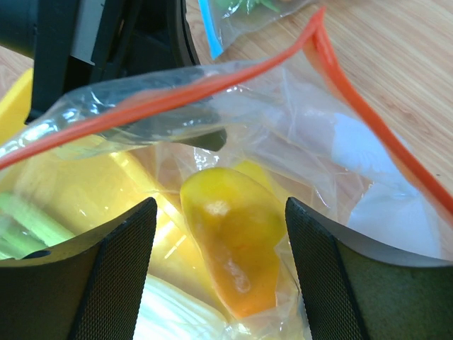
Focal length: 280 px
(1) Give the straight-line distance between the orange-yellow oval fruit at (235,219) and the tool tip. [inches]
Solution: 0.4 in
